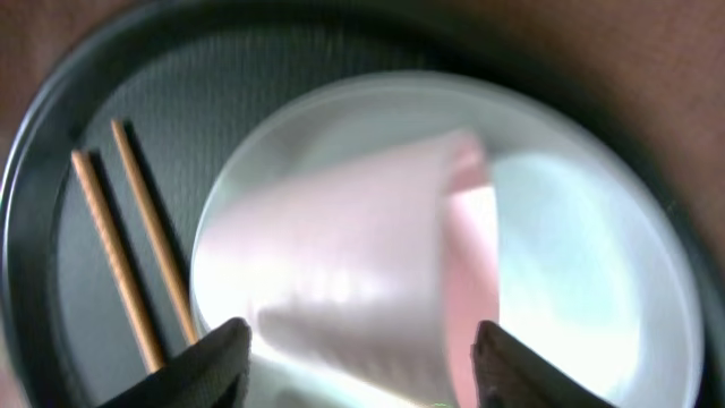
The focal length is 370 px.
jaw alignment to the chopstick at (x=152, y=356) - left: 5 inches; down: 4 inches
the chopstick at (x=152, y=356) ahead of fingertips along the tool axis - 3 inches
